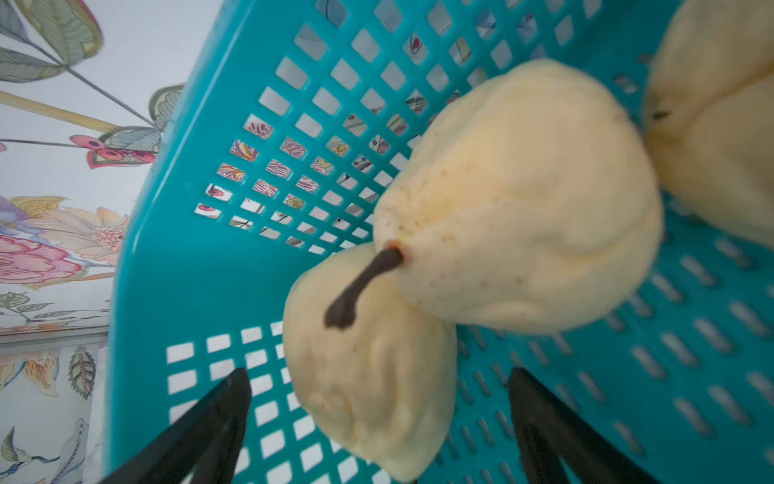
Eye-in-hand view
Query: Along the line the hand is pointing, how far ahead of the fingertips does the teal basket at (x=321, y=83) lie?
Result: 37 millimetres.
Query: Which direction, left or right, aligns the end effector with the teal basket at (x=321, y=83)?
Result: Left.
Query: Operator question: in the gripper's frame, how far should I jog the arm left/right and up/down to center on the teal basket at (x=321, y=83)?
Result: Left by 20 millimetres; up by 89 millimetres.
